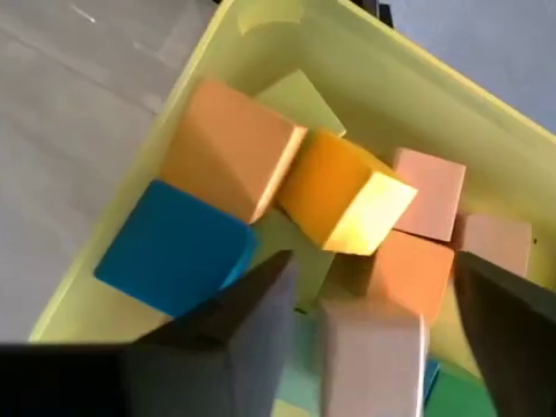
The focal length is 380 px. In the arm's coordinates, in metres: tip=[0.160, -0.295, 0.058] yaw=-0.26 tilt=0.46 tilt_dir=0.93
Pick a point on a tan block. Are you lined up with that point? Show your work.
Tan block: at (371, 355)
Going straight down, the gripper lands at: (353, 267)
Gap right in the image ≈ 0.002 m
Gap up in the image ≈ -0.025 m
Image right, in the arm's axes = (cos(yaw), sin(yaw)) = (cos(-0.26), sin(-0.26)) = (0.966, -0.257)
Image up, in the arm's axes = (-sin(yaw), cos(yaw)) = (0.257, 0.966)
Move = gap right × image right + gap up × image up = 0.002 × (0.966, -0.257) + (-0.025) × (0.257, 0.966) = (-0.004, -0.025) m
Target = tip + move = (0.160, -0.295) + (-0.004, -0.025) = (0.156, -0.320) m
Distance to move = √((-0.004)² + (-0.025)²) = 0.025 m
Lined up (within 0.02 m)? 0.025 ≥ 0.02, so no
